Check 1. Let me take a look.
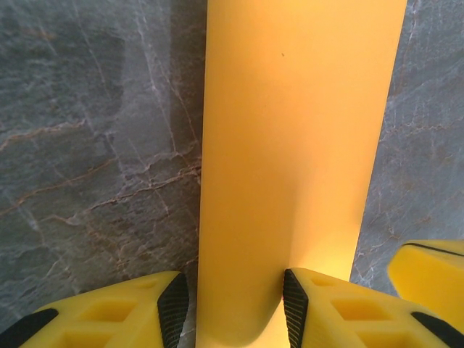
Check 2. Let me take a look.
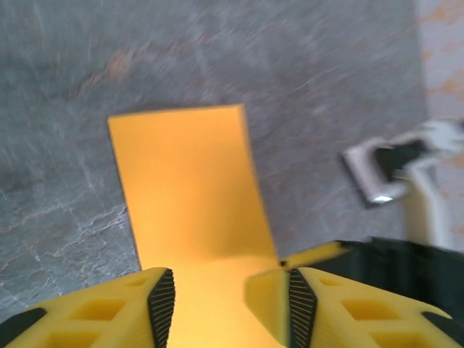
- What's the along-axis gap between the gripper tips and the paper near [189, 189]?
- 0.101 meters
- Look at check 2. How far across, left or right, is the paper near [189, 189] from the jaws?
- Left: 0.030 meters
